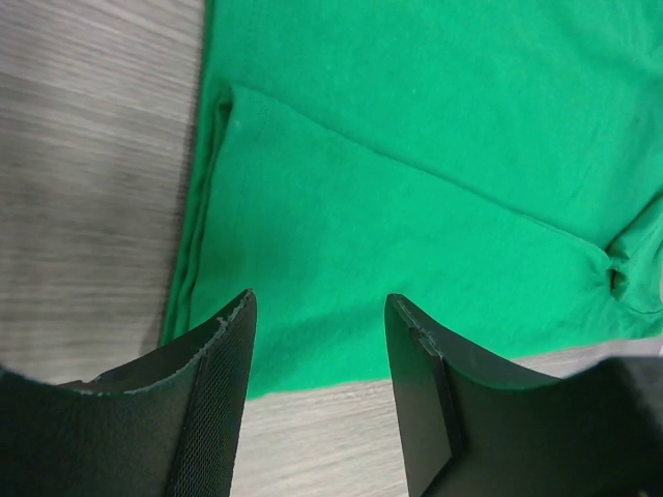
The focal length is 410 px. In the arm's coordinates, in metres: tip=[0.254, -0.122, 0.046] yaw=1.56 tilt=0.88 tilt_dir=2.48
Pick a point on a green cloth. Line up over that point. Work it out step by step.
Green cloth: pixel (452, 154)
Spot straight below the gripper: (276, 278)
Error right in the image ~ 0.112 m
Error up in the image ~ 0.054 m
Image right, in the arm's axes = (cos(yaw), sin(yaw)) = (cos(1.56), sin(1.56)) = (0.011, 1.000)
Image up, in the arm's axes = (-sin(yaw), cos(yaw)) = (-1.000, 0.011)
Move = error right * image right + error up * image up = 0.112 * (0.011, 1.000) + 0.054 * (-1.000, 0.011) = (-0.053, 0.113) m
Target = tip + move = (0.254, -0.122) + (-0.053, 0.113) = (0.201, -0.009) m
Length of the move = sqrt((-0.053)**2 + 0.113**2) = 0.125 m
Lined up before moving (within 0.02 m)? 0.125 >= 0.02, so no
